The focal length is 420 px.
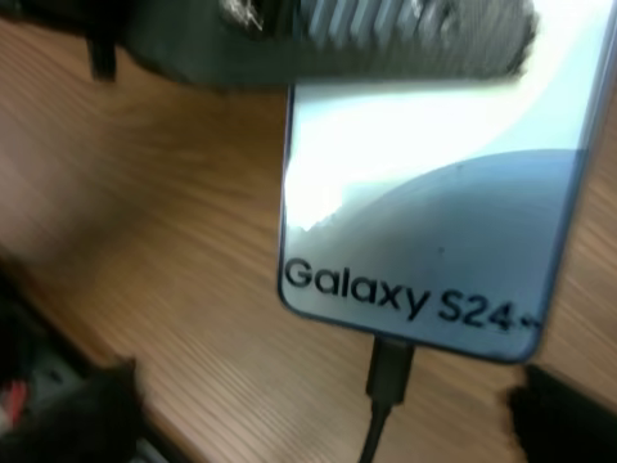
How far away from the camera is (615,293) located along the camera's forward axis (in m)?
0.274

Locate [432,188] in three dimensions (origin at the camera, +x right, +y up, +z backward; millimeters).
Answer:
(32, 11, -104)

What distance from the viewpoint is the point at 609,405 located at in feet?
0.886

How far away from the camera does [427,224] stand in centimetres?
10.6

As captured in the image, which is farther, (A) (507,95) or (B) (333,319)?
(B) (333,319)

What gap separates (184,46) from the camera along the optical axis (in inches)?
3.71

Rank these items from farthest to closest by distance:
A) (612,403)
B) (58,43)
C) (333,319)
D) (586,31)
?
(58,43) → (612,403) → (333,319) → (586,31)

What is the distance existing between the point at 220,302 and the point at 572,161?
0.989 ft

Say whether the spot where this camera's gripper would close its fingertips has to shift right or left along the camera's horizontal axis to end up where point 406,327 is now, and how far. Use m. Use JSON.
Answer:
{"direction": "right", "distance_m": 0.021}

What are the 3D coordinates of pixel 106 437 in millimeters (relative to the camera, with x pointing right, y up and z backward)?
(-36, -37, -77)

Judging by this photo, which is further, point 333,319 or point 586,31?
point 333,319

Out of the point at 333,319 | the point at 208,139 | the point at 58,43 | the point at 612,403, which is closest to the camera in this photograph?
the point at 333,319

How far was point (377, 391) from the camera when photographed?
0.123 meters

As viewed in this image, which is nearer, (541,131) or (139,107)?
(541,131)

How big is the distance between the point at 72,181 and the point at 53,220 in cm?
4.0

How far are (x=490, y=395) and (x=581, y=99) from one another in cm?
26.1

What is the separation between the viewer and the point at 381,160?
107 mm

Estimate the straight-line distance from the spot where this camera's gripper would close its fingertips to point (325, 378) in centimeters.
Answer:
24.2

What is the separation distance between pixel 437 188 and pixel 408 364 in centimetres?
5.3

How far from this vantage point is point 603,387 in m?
0.272

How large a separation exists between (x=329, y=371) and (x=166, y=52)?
27.6 cm

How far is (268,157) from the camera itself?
349mm

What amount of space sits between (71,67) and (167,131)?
125 mm

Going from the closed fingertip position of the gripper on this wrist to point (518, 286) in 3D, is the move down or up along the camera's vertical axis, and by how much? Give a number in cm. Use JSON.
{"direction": "up", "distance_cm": 2.1}

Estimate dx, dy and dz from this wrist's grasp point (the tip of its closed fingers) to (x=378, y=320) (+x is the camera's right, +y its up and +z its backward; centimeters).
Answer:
(1.3, 0.9, -2.1)

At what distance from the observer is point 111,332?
0.375m

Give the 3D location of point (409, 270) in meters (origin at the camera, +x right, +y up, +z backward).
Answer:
(0.027, -0.010, -0.110)
